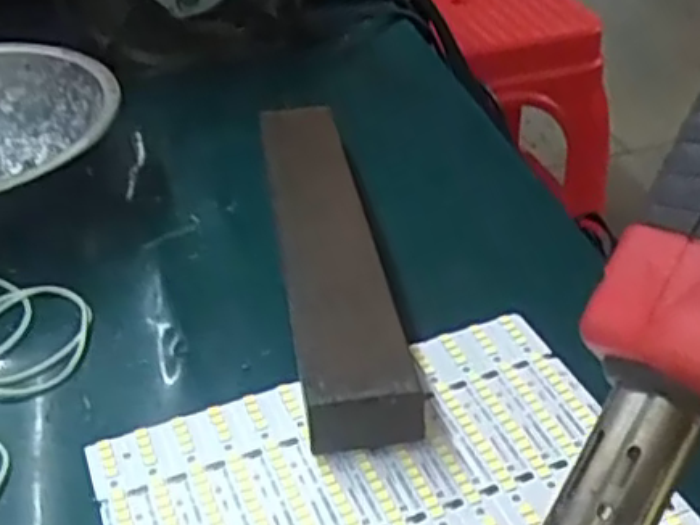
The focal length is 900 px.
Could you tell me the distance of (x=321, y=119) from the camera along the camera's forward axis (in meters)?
0.394

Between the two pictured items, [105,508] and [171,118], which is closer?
[105,508]

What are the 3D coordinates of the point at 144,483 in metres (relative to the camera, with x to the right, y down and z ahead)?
(-0.057, 0.061, 0.247)

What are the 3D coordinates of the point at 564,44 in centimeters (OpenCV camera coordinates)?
(25.7, -26.1, 109.6)

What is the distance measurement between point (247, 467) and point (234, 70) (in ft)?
0.866

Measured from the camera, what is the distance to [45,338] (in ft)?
1.021

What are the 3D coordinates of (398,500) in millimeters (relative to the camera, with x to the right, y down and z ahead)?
(13, 64, 243)

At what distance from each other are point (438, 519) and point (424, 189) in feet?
0.577

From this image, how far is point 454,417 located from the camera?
10.43 inches

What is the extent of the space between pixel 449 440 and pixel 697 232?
13.0cm

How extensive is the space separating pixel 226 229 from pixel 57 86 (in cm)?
11.4

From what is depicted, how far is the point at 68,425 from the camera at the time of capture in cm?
28.1

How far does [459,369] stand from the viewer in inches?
11.02

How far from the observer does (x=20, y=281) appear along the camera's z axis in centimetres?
33.2

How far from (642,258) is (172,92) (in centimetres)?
34.4

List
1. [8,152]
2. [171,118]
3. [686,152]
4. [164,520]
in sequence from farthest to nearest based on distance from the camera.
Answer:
[171,118], [8,152], [164,520], [686,152]

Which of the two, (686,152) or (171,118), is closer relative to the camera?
(686,152)

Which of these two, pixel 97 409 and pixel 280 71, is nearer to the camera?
pixel 97 409

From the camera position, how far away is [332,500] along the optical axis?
0.242 m

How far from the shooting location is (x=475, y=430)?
0.261m

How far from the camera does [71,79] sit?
0.400m

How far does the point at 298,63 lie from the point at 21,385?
24.2 cm

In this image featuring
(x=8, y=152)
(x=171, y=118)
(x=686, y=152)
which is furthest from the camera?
(x=171, y=118)
